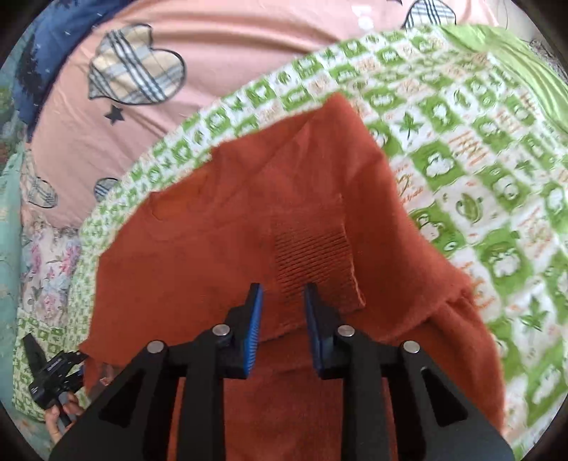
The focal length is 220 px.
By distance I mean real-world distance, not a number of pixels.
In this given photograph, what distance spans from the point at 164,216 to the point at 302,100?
24.6 centimetres

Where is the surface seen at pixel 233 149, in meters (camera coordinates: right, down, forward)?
(-0.057, -0.100, 0.243)

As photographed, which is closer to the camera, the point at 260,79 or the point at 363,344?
the point at 363,344

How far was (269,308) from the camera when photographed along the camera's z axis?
140 mm

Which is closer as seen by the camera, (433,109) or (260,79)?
(433,109)

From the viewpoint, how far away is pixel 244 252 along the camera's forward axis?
0.176 meters

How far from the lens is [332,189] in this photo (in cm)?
15.7

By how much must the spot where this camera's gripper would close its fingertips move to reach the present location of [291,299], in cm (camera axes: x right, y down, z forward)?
(0.5, 0.6, 0.7)

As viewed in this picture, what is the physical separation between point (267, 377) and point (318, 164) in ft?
0.533

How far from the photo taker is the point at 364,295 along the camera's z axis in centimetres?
11.3

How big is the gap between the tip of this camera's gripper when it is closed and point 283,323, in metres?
0.020

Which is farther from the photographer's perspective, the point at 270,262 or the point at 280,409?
the point at 270,262

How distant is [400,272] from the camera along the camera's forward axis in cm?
10.1

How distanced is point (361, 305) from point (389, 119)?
17.0 centimetres

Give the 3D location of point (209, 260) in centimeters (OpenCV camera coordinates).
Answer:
(-6.4, 2.4, 19.0)

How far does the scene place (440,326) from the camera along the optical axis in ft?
0.264

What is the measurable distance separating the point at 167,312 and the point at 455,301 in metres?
0.226

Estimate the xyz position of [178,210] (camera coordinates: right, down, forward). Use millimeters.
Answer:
(-134, -31, 264)

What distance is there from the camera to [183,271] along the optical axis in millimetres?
197

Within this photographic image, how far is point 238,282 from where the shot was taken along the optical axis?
0.534 feet

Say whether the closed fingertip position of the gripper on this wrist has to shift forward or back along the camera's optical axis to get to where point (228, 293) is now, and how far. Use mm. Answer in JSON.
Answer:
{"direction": "forward", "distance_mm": 32}

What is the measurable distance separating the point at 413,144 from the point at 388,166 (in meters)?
0.049

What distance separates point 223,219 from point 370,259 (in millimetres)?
147

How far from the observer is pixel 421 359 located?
56 mm

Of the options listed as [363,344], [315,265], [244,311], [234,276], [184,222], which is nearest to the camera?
[363,344]

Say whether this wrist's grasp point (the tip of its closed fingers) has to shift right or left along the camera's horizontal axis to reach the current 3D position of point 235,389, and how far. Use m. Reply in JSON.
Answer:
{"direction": "left", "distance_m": 0.033}

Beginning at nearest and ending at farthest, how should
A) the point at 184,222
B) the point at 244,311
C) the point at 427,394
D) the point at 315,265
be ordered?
the point at 427,394 < the point at 244,311 < the point at 315,265 < the point at 184,222
